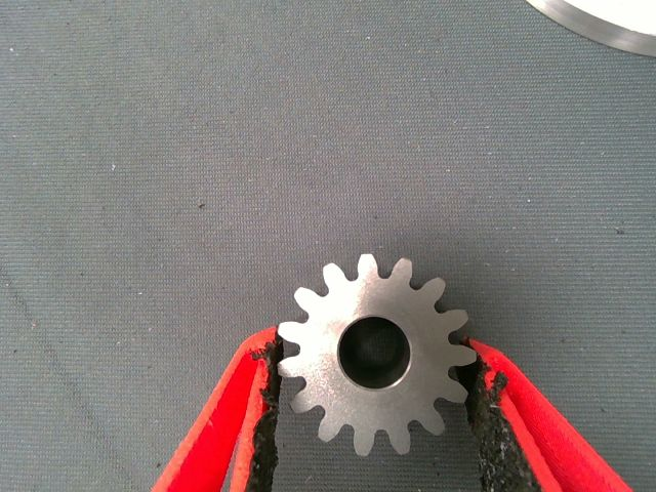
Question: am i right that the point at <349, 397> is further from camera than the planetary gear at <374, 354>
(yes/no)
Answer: No

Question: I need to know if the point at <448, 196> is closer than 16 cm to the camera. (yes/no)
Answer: Yes

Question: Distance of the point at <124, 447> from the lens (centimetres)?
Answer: 10.6 cm

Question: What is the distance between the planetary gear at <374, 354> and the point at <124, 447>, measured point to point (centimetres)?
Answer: 7.2 cm

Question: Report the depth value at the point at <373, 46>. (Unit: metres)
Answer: 0.117 m

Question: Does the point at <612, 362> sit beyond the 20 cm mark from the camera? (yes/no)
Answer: No

